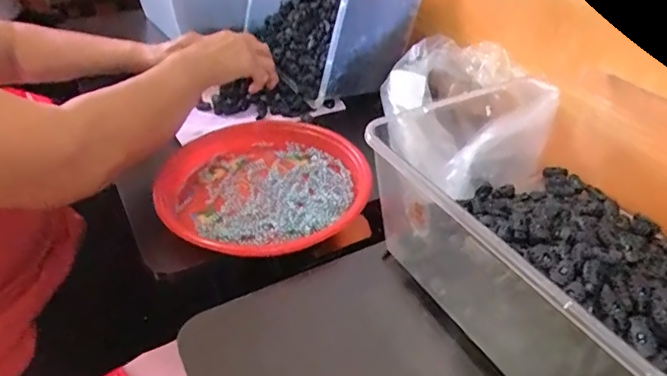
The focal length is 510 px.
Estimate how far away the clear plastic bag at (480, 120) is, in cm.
64.8
